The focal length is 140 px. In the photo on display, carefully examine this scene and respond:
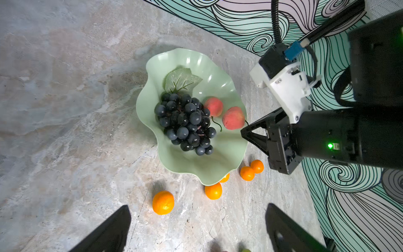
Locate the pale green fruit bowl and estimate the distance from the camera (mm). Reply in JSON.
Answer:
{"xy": [217, 161], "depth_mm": 260}

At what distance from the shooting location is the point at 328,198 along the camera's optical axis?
1.814 feet

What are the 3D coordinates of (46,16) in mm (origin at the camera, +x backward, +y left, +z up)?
(-205, 221, 153)

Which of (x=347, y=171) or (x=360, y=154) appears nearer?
(x=360, y=154)

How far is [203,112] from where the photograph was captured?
0.262m

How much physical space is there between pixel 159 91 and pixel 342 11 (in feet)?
2.249

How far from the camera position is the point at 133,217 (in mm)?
203

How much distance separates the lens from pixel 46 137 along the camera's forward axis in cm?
17.4

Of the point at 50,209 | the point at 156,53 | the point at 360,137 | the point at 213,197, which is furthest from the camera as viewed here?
the point at 156,53

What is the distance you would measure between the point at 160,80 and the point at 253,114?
31.7 cm

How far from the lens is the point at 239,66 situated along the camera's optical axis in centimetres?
47.3

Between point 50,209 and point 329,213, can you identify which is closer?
point 50,209

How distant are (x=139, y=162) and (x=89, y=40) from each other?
0.666 feet

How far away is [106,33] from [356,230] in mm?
905

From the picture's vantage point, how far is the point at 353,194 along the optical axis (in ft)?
1.643

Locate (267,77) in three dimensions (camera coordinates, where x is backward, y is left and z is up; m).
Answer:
(-0.187, -0.091, 0.064)

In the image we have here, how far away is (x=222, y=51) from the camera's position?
1.443ft

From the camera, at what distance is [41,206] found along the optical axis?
0.158 meters
